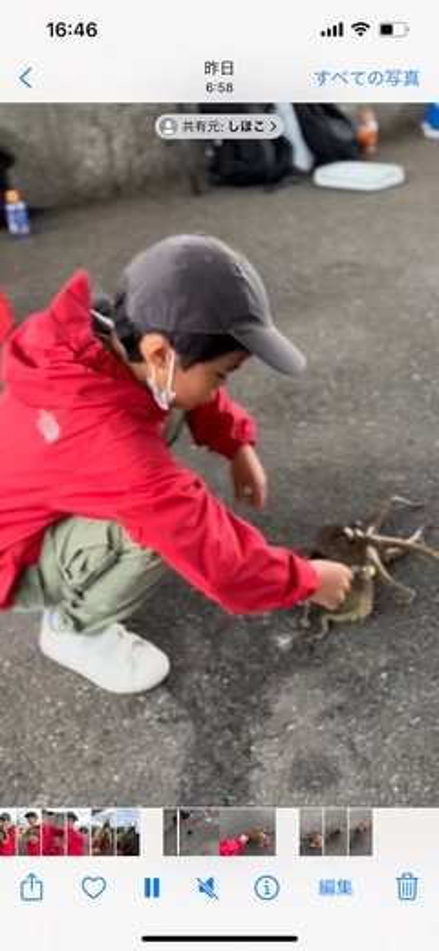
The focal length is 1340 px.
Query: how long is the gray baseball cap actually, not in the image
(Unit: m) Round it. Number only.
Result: 0.3
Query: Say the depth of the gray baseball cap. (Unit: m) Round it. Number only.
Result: 1.7
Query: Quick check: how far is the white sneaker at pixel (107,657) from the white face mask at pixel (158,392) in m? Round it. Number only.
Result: 0.5
